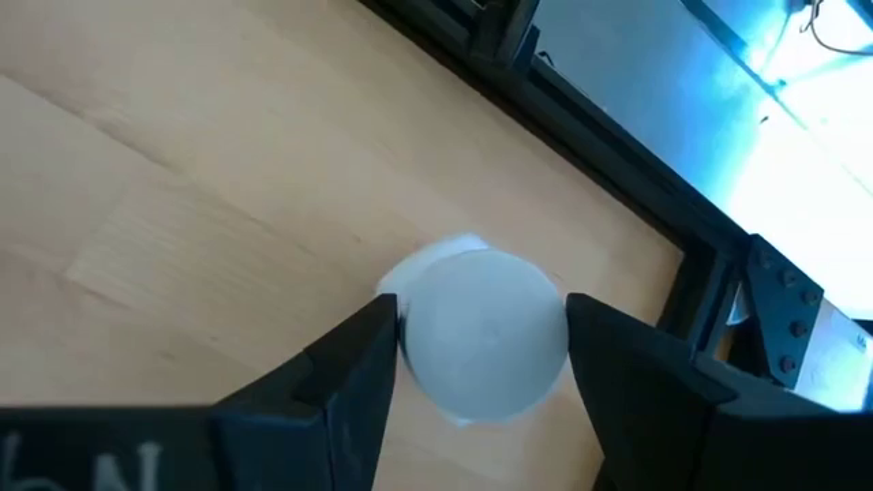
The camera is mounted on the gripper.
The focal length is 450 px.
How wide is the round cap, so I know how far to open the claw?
1.5 inches

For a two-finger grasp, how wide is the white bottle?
1.5 inches

